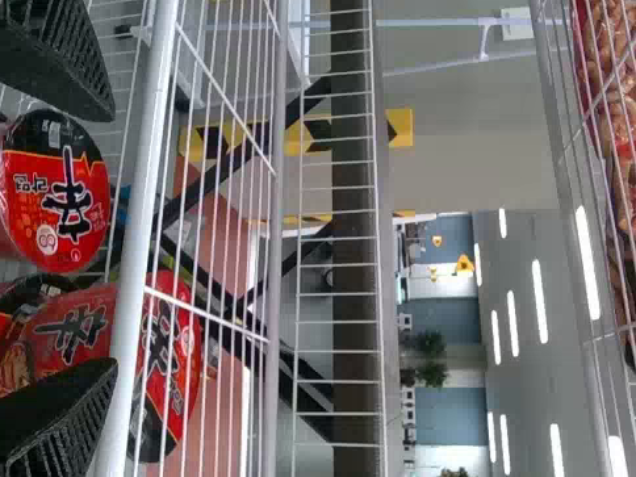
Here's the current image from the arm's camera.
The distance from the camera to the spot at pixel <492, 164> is 6 feet.
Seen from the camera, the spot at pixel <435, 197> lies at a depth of 7 feet.
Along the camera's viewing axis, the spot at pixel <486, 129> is 5 feet out.
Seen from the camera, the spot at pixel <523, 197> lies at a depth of 7 feet.
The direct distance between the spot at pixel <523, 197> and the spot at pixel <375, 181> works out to 6 feet.
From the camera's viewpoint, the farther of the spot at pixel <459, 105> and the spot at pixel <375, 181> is the spot at pixel <459, 105>.
